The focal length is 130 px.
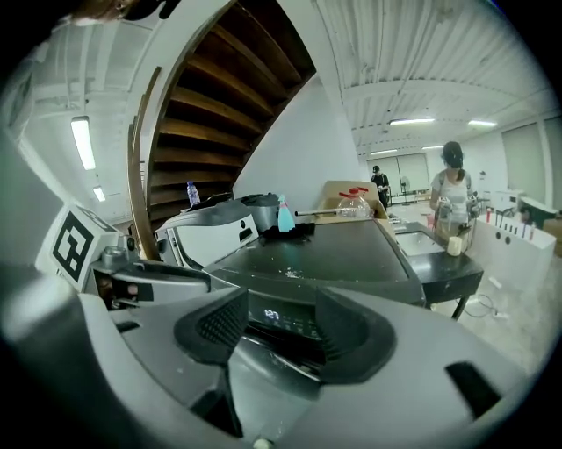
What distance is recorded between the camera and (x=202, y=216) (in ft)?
2.173

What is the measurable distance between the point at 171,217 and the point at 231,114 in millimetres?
1446

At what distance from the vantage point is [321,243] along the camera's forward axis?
45.4 centimetres

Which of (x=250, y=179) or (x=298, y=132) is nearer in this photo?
(x=298, y=132)

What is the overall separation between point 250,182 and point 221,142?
0.711 meters

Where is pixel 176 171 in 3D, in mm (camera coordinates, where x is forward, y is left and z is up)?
(1205, 1166, 559)

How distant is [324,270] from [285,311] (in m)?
0.127

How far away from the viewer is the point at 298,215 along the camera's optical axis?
897 mm

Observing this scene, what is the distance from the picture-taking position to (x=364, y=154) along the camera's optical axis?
4.816 meters

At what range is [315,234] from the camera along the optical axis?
56.7 cm

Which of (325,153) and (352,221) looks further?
(325,153)

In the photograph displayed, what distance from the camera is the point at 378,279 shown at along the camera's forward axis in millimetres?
210

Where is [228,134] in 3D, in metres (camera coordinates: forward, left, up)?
(1.341, 0.610, 1.023)

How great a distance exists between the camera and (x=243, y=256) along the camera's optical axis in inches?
18.84

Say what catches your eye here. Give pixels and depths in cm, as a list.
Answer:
- lit display [268, 314]: 25.5 cm

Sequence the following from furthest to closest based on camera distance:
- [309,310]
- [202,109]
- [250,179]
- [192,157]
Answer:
[250,179] → [192,157] → [202,109] → [309,310]

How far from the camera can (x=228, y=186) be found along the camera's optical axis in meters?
2.054

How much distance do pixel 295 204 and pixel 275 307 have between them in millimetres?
1544
